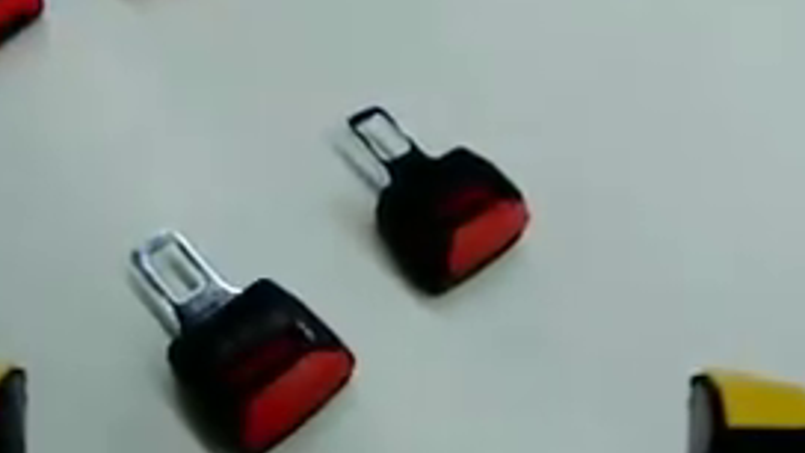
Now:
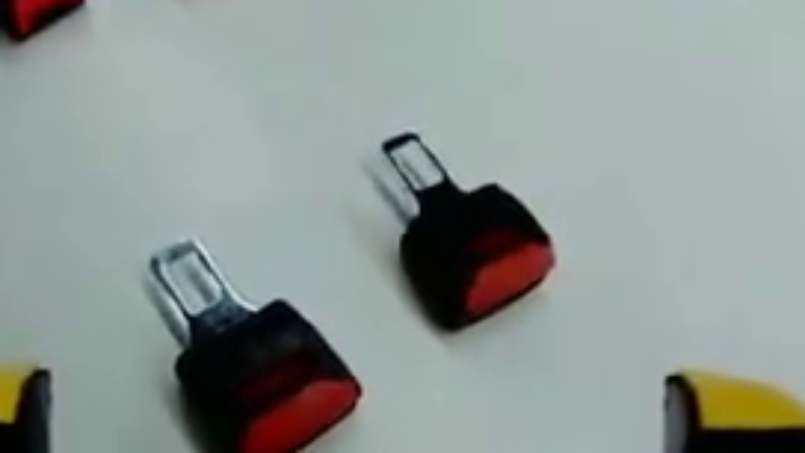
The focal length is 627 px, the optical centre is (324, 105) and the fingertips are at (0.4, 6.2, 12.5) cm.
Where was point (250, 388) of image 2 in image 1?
[243, 369]
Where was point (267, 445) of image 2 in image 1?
[267, 425]
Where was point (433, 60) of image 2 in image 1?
[389, 37]
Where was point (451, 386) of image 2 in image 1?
[440, 349]
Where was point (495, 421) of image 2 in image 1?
[489, 380]
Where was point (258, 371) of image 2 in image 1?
[249, 352]
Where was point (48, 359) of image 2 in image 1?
[24, 358]
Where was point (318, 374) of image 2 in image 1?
[310, 348]
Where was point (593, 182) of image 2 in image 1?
[559, 140]
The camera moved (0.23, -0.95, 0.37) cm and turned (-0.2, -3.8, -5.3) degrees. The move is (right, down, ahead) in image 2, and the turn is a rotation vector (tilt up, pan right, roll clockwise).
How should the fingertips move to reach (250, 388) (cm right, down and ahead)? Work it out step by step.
Same point in image 1: (243, 369)
Lens distortion: too large to triangulate
Estimated depth ≈ 18.3 cm
Right of the camera ≈ -2.3 cm
Down from the camera ≈ 9.0 cm
Offset = (right, down, depth) − fingertips = (-2.3, 9.0, 18.3) − (0.4, 6.2, 12.5) = (-2.7, 2.8, 5.8) cm
Would the fingertips close on that exact spot? no
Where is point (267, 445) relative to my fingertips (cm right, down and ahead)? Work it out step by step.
Same point in image 1: (267, 425)
Lens distortion: too large to triangulate
Estimated depth ≈ 17.7 cm
Right of the camera ≈ -1.8 cm
Down from the camera ≈ 10.8 cm
Offset = (right, down, depth) − fingertips = (-1.8, 10.8, 17.7) − (0.4, 6.2, 12.5) = (-2.2, 4.6, 5.2) cm
Would the fingertips close on that exact spot? no
